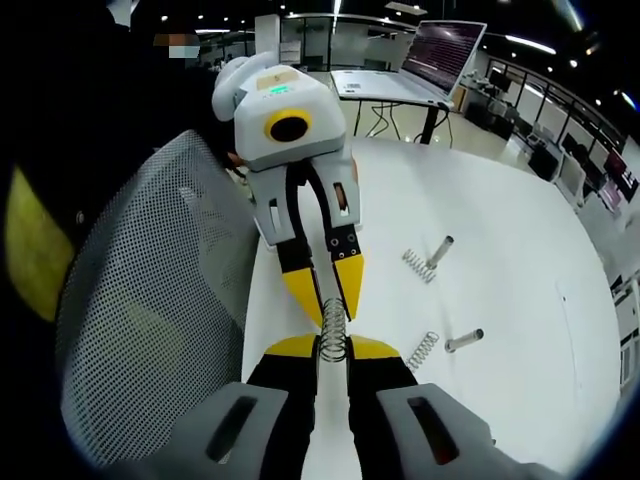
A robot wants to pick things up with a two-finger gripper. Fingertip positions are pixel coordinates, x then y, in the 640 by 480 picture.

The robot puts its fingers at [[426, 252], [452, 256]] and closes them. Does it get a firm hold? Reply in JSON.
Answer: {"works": true}

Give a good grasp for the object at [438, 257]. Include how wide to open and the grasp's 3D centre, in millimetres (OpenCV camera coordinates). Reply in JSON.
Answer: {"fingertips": [[438, 244], [443, 264]], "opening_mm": 32, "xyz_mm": [143, 13, 242]}

